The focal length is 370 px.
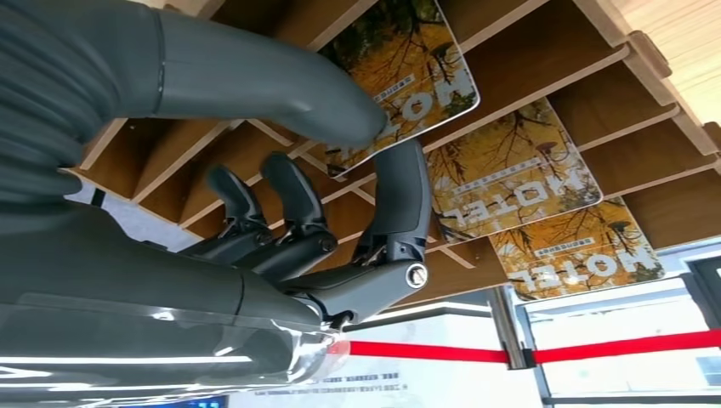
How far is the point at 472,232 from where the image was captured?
112 mm
